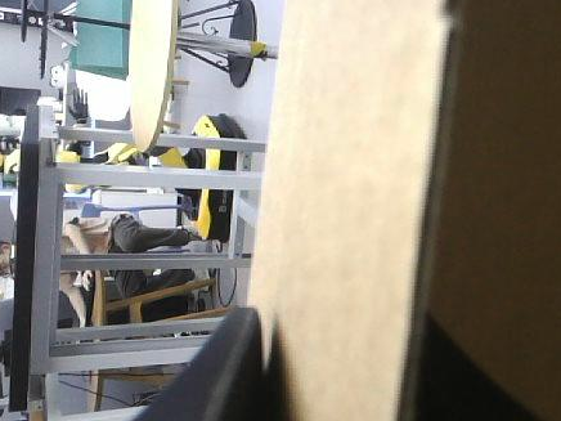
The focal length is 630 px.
More than 10 centimeters between the camera and point x=266, y=307?
A: No B: Yes
=> B
Is point x=247, y=99 further away from the camera than point x=230, y=410?
A: No B: Yes
=> B
Please compute the straight-line distance between point x=266, y=307 and point x=241, y=411.
=> 3 centimeters
Relative to the camera, is point x=250, y=383 farther off than point x=71, y=240?
A: No B: Yes
=> A
